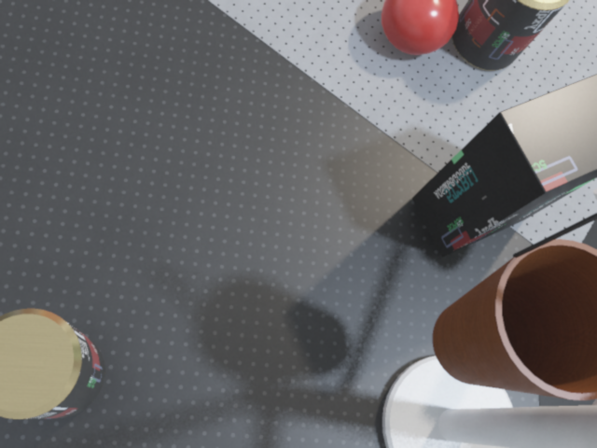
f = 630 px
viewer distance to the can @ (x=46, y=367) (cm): 38.0
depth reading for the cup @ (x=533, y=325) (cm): 37.7
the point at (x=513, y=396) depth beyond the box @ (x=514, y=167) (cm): 12.1
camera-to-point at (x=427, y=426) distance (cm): 51.4
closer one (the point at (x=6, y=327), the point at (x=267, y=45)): point at (x=6, y=327)
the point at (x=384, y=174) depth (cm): 59.0
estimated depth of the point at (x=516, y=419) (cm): 39.5
